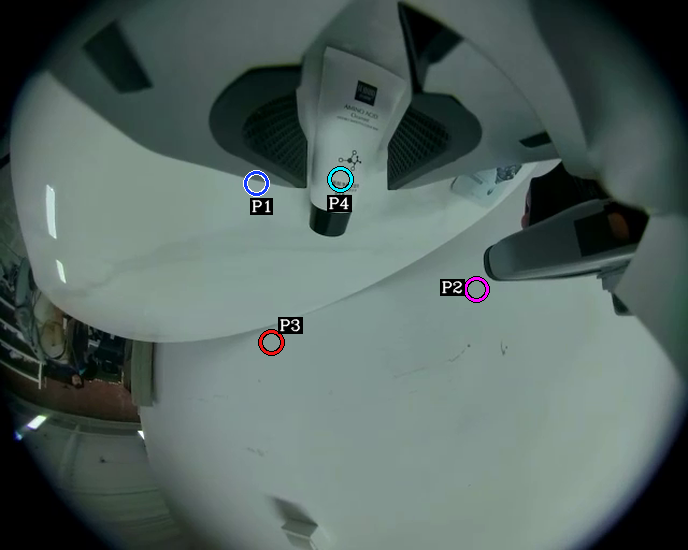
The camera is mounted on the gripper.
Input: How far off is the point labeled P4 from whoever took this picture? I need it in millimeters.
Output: That's 101 mm.
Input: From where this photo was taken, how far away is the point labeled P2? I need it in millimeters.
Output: Estimated at 254 mm.
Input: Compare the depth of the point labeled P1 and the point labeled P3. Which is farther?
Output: The point labeled P3 is further away.
